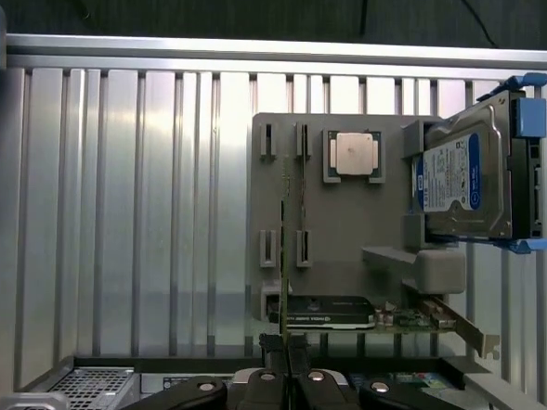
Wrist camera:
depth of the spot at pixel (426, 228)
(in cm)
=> 35.3
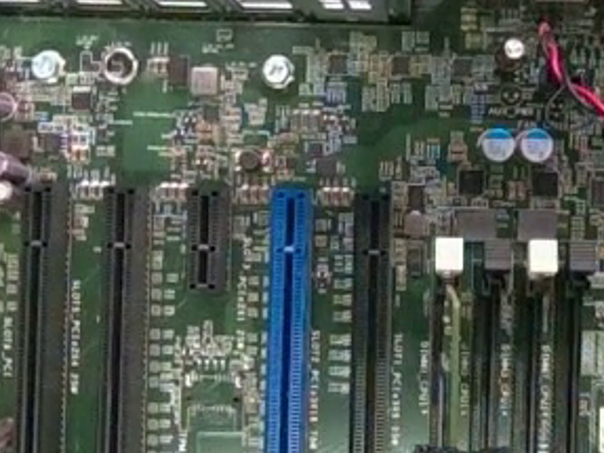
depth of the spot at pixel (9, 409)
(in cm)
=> 22.7
